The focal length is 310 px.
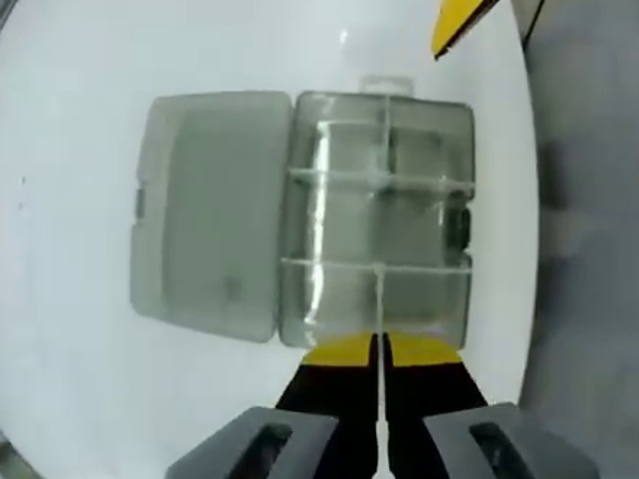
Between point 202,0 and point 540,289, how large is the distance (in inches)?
17.51

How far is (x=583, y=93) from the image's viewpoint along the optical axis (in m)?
0.174

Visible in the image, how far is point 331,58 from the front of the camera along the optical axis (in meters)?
0.224

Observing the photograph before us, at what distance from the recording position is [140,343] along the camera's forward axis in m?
0.247

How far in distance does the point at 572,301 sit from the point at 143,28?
1.706 ft

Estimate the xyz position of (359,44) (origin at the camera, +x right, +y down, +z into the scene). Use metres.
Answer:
(0.028, -0.163, 0.221)

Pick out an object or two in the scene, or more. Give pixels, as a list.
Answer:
- clear plastic compartment box [381,217]
- thin clear divider [378,305]

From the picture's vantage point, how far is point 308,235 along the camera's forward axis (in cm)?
22.7

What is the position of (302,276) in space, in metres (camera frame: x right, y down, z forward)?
(-0.013, 0.027, 0.227)

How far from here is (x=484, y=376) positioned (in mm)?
215

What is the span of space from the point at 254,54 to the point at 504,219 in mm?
254

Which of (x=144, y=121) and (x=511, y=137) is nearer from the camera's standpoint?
(x=511, y=137)

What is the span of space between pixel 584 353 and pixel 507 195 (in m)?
0.162

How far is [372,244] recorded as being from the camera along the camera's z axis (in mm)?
223

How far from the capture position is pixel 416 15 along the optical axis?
0.705 ft

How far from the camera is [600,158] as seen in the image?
6.95 inches
